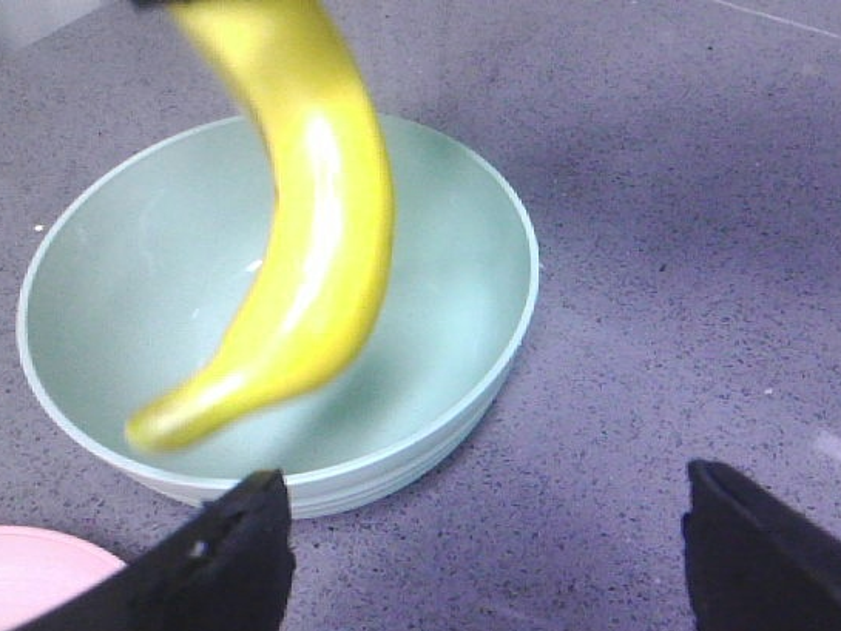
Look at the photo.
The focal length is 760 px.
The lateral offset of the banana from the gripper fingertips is two inches left.
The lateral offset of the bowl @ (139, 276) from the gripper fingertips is six inches left.
